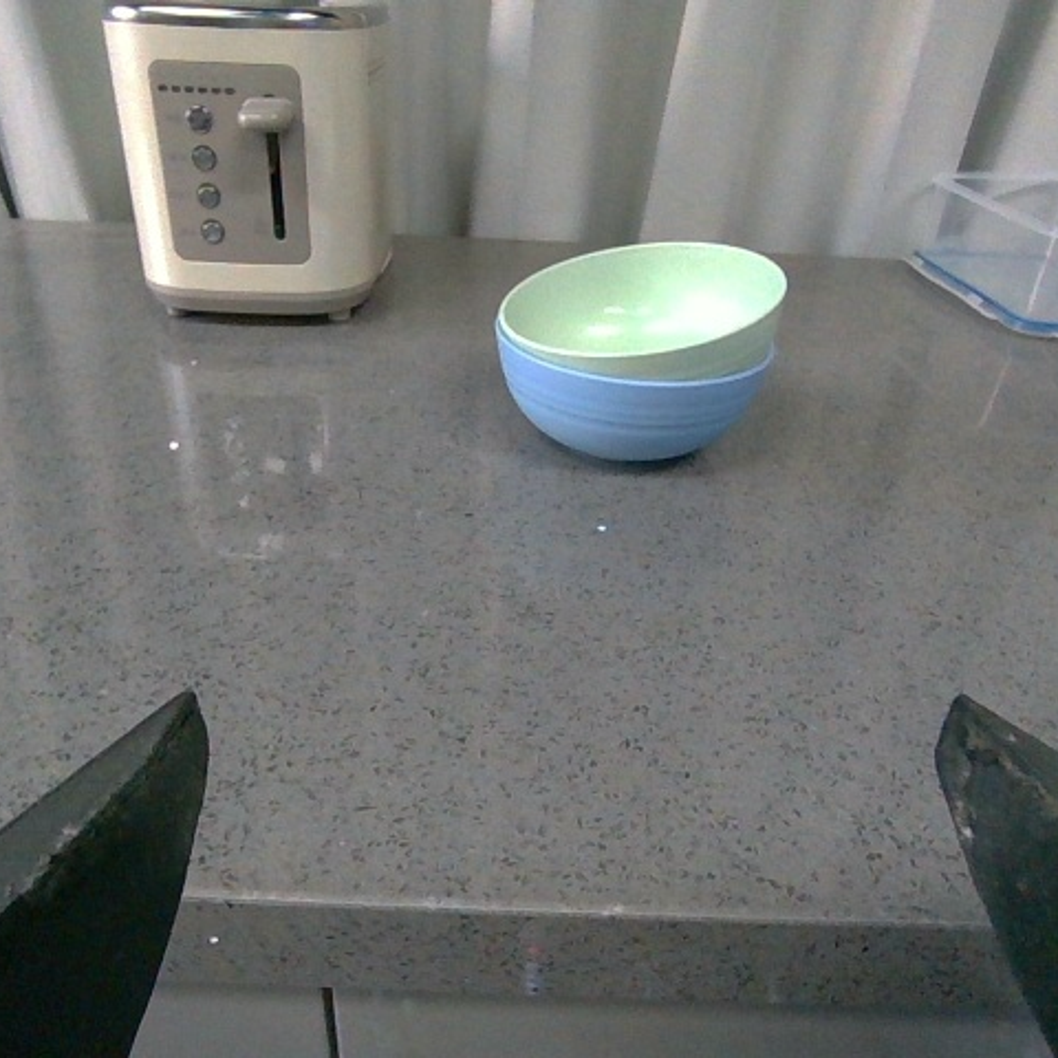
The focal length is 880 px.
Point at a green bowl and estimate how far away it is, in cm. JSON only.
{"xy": [651, 309], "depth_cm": 47.7}
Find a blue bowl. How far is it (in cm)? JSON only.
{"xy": [631, 419], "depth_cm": 38.8}
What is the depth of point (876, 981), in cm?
23.3
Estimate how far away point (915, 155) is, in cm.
73.5
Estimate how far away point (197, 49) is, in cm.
48.0
